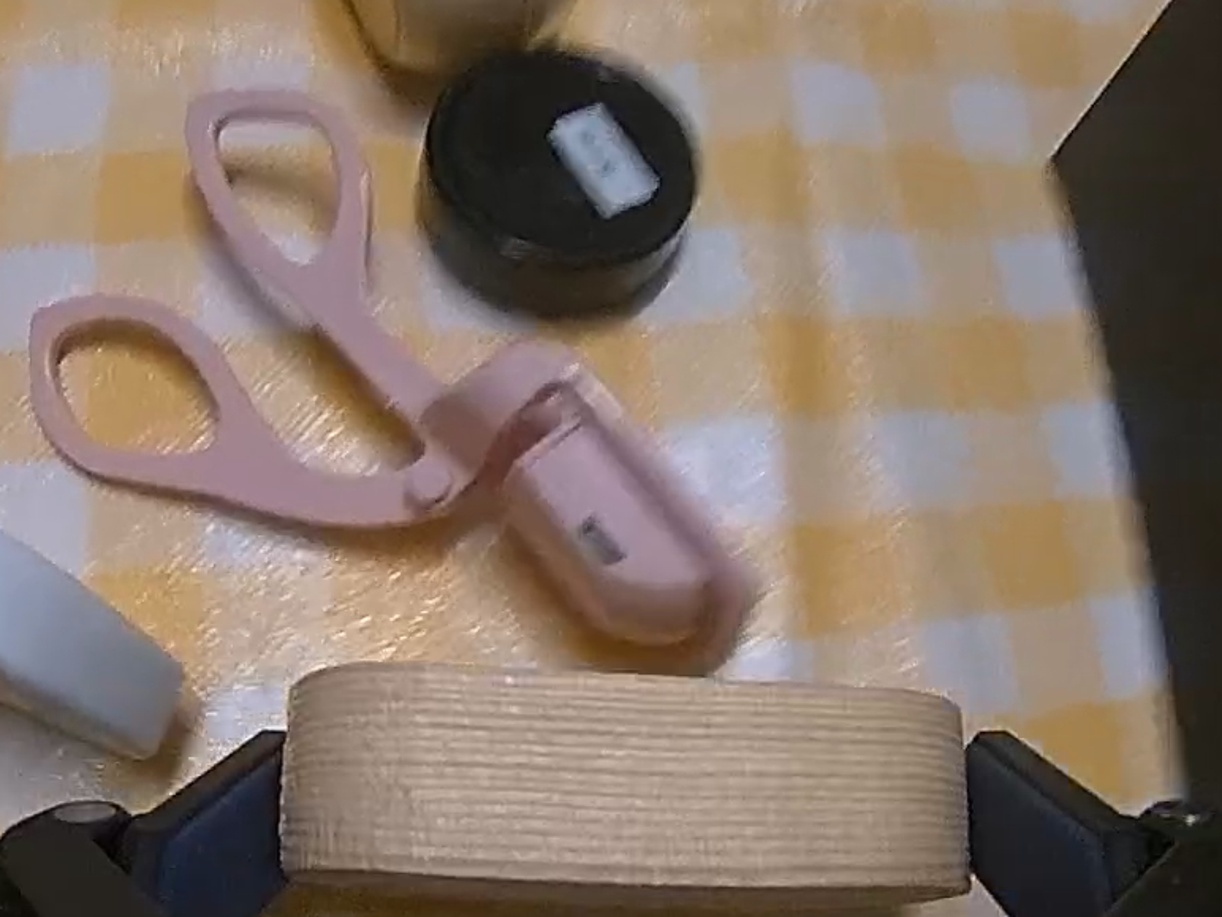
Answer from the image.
1. If pixel rows were numbered from the bottom of the photo upward, which of the pink sheath or the pale wooden lid would sit on a higher-numbered row?
the pink sheath
2. If a horizontal line swept up the image from its bottom edge, which would it touch first, the pale wooden lid or the pink sheath?
the pale wooden lid
